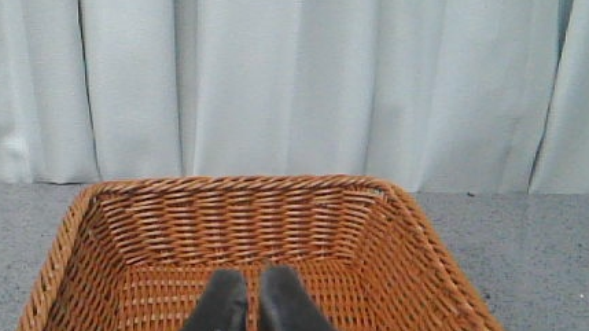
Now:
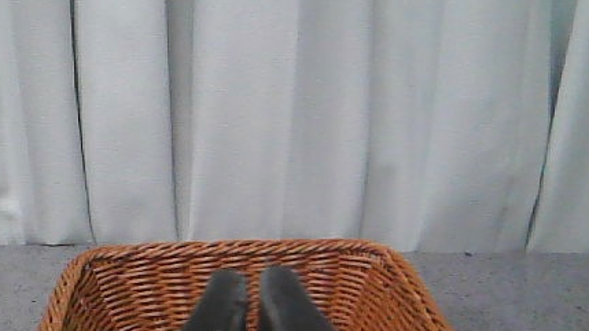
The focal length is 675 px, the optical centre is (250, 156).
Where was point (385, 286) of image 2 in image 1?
[388, 220]
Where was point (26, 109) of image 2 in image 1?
[31, 46]
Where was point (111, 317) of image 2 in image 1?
[119, 249]
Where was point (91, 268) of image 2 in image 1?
[98, 201]
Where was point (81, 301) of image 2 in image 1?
[89, 232]
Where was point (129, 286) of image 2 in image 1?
[136, 219]
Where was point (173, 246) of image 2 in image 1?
[179, 181]
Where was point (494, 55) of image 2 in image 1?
out of view
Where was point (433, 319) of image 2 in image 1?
[434, 248]
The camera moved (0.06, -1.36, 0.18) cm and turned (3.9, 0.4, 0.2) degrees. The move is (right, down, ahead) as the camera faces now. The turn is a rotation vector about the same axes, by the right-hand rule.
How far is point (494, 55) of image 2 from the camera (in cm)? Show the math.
Same point in image 1: out of view, so can't triangulate
Depth ≈ 59.5 cm
